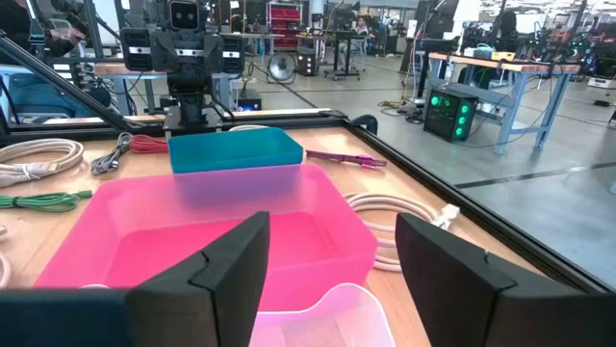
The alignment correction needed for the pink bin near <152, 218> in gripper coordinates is 20 centimeters to the left and 13 centimeters down.
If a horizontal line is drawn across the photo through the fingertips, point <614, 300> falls below it.
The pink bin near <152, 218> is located 34 centimeters from the end effector's fingertips.
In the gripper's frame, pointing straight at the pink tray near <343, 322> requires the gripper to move down.
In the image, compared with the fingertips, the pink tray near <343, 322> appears lower.
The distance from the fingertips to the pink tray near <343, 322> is 20 centimeters.
